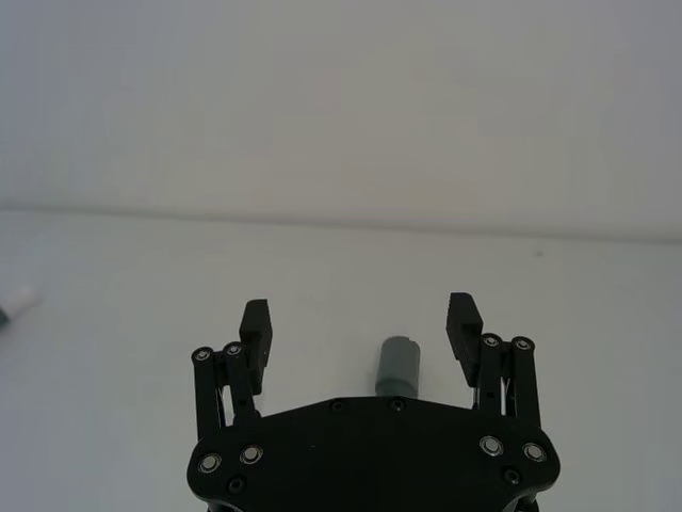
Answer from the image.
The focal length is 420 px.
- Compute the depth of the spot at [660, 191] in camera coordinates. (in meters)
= 0.392
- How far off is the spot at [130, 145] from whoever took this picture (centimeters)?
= 45.1
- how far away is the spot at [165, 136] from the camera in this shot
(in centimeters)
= 43.7
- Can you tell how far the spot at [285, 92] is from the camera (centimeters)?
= 38.9
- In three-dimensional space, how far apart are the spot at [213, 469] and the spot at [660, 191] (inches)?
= 18.0
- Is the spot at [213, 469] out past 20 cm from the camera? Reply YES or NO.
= NO.
